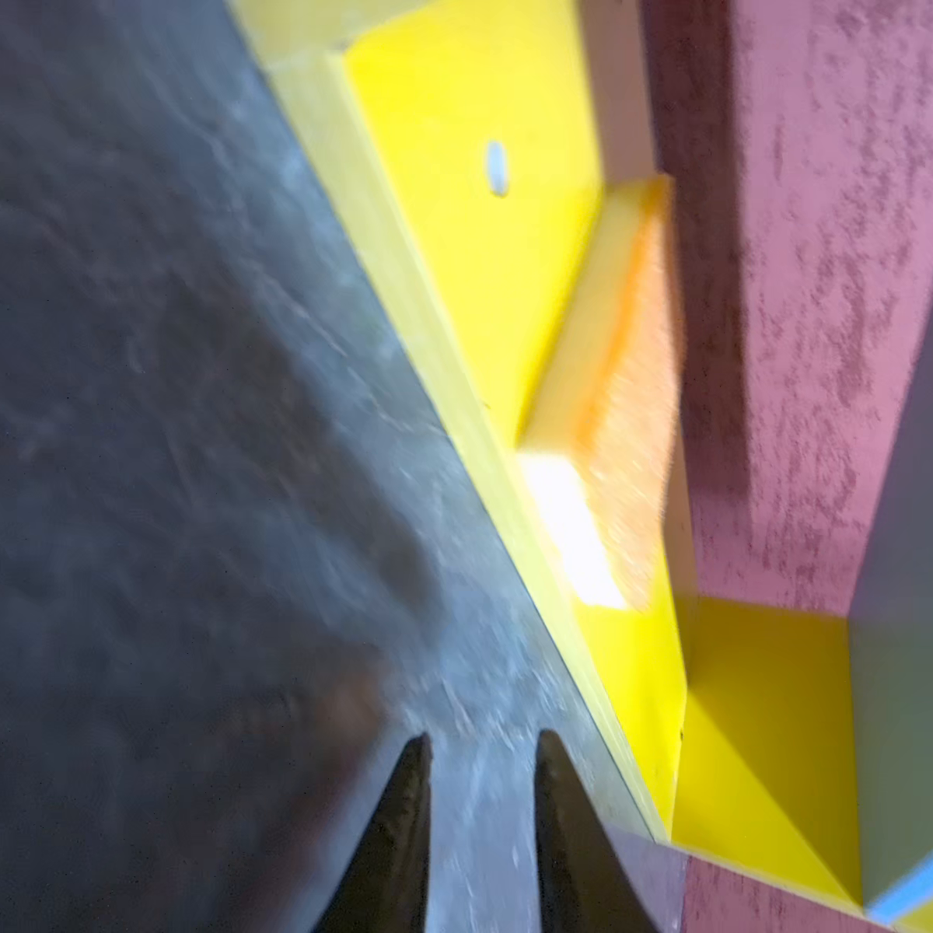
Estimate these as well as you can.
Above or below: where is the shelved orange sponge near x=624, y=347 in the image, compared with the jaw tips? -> The shelved orange sponge near x=624, y=347 appears above the jaw tips in the image.
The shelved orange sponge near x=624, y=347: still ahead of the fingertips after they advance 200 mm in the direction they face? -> no
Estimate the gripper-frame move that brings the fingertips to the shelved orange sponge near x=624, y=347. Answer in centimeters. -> Move the gripper 3.8 cm right, 5.2 cm up and 7.1 cm forward.
